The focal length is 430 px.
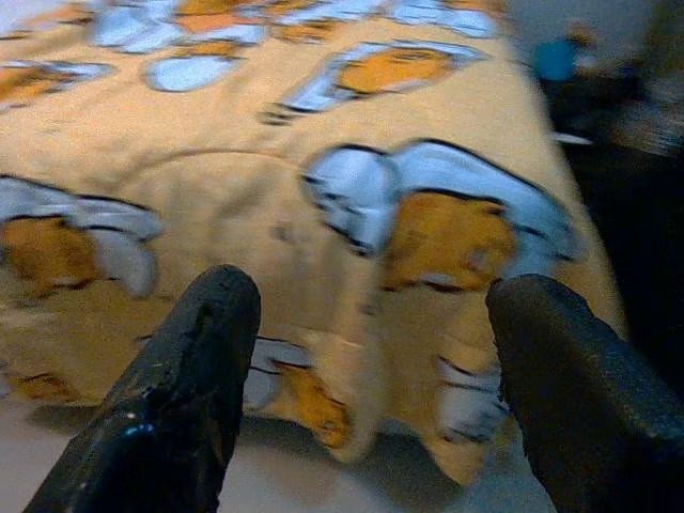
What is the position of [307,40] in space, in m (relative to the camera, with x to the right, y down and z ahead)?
(-0.049, -0.330, 0.671)

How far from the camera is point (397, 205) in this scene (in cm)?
44.1

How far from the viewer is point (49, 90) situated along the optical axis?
1.976 feet

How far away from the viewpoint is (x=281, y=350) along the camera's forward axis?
1.927 feet

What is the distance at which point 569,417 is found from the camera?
0.07 meters

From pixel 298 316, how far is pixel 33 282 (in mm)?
385

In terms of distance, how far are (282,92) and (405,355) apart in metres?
0.35

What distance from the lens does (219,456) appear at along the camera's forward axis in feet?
0.23

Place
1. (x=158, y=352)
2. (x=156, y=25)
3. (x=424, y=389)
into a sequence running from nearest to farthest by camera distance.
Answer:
(x=158, y=352)
(x=424, y=389)
(x=156, y=25)

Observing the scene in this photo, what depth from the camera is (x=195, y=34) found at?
2.490 ft

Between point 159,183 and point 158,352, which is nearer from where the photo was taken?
point 158,352

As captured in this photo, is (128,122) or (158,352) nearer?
(158,352)

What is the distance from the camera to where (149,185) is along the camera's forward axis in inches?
19.64

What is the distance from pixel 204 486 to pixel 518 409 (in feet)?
0.20

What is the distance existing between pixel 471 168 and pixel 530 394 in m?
0.38

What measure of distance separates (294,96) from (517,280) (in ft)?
1.54

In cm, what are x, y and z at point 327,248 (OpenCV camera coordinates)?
(-1.2, -0.4, 45.3)

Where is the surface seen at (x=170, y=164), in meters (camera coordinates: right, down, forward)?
(-0.190, -0.100, 0.490)

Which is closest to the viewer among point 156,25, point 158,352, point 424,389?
point 158,352

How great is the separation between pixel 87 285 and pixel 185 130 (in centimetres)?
26.6

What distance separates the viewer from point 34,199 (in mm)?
539

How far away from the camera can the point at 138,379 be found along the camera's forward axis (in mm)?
61
